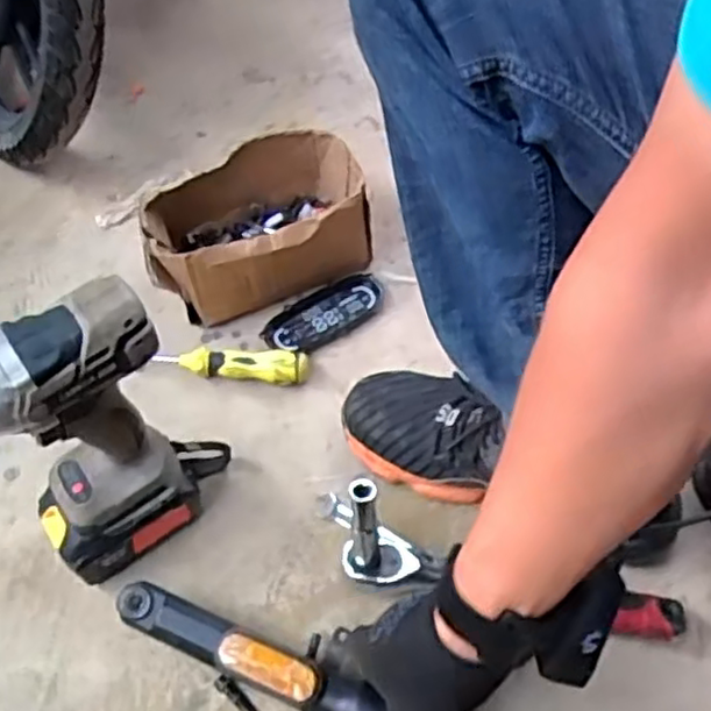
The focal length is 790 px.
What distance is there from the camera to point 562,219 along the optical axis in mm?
465

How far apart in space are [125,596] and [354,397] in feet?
0.772

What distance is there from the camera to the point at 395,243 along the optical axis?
33.19 inches

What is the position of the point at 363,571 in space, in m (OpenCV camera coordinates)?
(0.006, 0.164, 0.609)

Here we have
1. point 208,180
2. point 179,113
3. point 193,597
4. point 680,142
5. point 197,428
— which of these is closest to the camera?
point 680,142

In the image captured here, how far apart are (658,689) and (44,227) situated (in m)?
0.727

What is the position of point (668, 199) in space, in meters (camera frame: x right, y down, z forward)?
(0.111, -0.055, 0.283)

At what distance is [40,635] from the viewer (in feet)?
2.006

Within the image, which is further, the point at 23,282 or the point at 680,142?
the point at 23,282

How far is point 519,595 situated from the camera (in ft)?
1.326

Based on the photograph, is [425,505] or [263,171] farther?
[263,171]

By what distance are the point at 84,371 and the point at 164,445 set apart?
159 mm

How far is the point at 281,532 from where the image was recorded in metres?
0.661

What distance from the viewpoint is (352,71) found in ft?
3.392

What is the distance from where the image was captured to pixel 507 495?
15.02 inches

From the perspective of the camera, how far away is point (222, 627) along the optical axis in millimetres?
571

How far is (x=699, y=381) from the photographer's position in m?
0.319

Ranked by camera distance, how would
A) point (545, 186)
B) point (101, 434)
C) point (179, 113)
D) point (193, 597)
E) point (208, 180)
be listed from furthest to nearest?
point (179, 113) > point (208, 180) > point (193, 597) > point (101, 434) > point (545, 186)

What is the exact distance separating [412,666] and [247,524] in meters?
0.247

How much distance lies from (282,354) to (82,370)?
27.2cm

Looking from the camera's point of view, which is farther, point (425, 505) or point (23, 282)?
point (23, 282)

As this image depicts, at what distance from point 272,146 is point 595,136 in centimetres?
46.5

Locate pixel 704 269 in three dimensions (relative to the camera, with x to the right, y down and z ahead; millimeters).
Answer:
(127, -32, 293)
